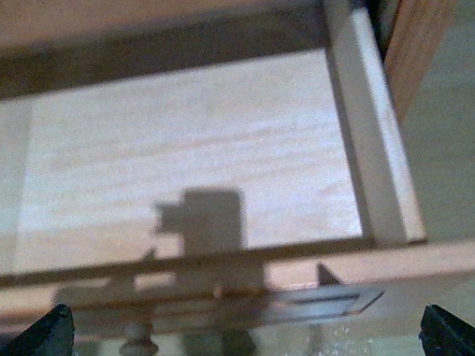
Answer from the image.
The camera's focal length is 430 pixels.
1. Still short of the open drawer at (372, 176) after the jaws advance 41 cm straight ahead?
no
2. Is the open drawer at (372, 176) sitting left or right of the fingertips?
I'd say right.
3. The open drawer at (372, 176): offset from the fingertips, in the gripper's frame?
Go 10.3 cm right, 4.8 cm down and 19.4 cm forward.
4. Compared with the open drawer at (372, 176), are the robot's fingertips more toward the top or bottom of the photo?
The robot's fingertips are closer to the bottom edge than the open drawer at (372, 176).
